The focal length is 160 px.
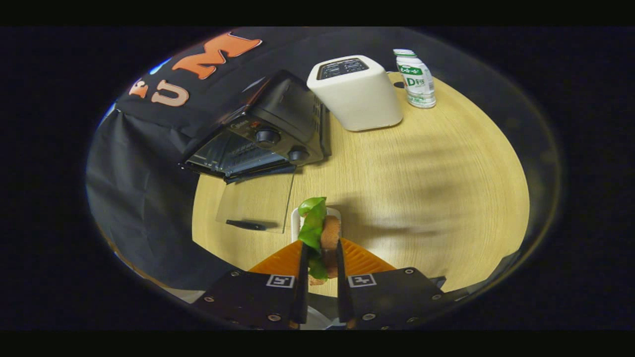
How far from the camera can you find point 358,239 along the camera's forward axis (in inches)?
10.23

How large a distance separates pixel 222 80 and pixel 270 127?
0.650m

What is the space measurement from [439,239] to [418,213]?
0.216ft

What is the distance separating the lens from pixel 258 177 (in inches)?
16.76

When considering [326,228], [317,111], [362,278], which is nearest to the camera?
[362,278]

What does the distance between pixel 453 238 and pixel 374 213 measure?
152 millimetres

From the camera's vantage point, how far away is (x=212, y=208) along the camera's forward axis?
52.8 centimetres

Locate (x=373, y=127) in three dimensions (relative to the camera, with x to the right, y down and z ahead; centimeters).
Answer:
(10.5, -13.4, 29.7)

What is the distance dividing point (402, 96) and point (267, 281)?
0.443 m

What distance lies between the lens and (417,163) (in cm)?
25.0

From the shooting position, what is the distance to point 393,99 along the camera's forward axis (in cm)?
21.3

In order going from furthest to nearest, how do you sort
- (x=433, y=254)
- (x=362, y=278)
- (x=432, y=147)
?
(x=432, y=147) > (x=433, y=254) > (x=362, y=278)

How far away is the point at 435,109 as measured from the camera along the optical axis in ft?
0.832

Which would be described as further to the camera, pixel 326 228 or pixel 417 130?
pixel 417 130

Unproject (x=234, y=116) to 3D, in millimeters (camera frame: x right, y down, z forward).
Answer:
(-120, -109, 181)

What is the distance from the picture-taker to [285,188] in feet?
1.210

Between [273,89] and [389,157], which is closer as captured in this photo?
[273,89]

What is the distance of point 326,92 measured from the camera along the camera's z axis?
8.30 inches

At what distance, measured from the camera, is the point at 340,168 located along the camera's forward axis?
320mm

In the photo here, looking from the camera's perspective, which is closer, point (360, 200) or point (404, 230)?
point (404, 230)

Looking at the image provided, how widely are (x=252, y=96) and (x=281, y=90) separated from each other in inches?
2.18

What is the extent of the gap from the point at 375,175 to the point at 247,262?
1.312ft

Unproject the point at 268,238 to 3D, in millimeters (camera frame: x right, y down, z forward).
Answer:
(-125, 144, 348)
